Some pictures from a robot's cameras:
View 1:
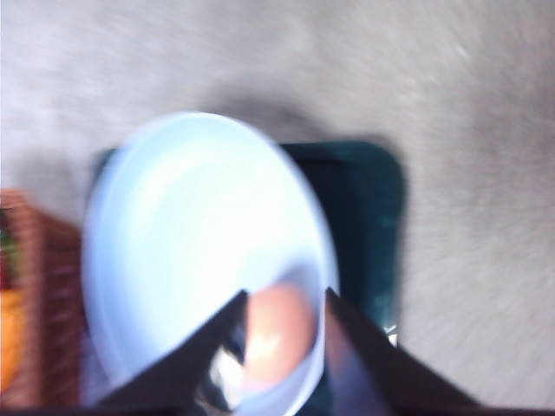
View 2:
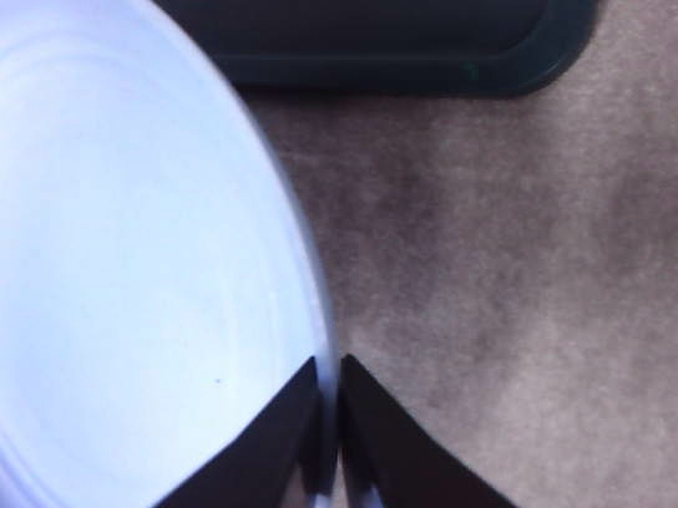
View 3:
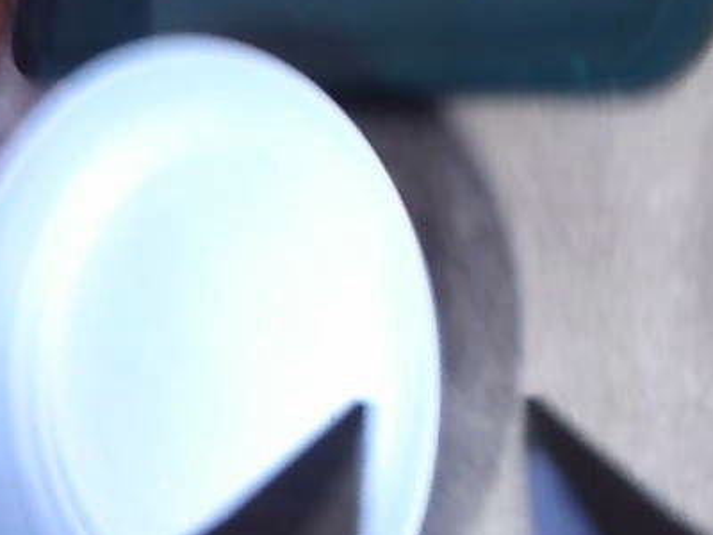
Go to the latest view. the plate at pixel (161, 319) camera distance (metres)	0.277
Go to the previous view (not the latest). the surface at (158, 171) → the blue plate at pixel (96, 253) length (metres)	0.038
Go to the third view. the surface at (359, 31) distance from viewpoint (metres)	0.238
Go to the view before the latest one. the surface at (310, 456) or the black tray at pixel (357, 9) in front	surface at (310, 456)
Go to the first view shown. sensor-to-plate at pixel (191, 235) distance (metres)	0.269
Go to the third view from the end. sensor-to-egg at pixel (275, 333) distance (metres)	0.189
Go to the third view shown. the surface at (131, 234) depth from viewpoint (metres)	0.287
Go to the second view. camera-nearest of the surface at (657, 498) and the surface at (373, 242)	surface at (657, 498)
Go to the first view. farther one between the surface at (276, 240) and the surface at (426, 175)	surface at (276, 240)
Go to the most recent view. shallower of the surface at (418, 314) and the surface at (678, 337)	surface at (678, 337)
